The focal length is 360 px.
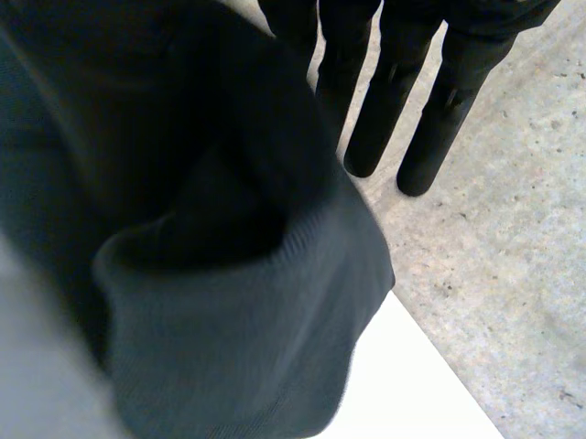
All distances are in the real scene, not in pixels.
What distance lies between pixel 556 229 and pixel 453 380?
0.27 metres

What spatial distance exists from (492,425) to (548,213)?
12.53 inches

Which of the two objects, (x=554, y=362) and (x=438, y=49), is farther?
(x=438, y=49)

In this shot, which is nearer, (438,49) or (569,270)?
(569,270)

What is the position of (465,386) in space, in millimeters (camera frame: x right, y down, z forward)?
(267, 259, 544)

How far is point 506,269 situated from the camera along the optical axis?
543mm

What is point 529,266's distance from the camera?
0.53 meters

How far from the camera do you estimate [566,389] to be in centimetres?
49.7

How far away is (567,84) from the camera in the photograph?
1.768ft

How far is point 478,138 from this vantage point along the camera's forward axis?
0.58 metres

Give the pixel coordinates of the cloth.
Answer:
[210,302]

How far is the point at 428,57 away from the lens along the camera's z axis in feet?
2.05

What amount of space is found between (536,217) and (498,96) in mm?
201

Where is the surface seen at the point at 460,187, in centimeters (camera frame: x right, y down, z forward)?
(27.6, -4.6, 58.3)

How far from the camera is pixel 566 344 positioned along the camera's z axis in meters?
0.50

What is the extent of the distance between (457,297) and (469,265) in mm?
54

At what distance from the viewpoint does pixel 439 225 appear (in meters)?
0.59
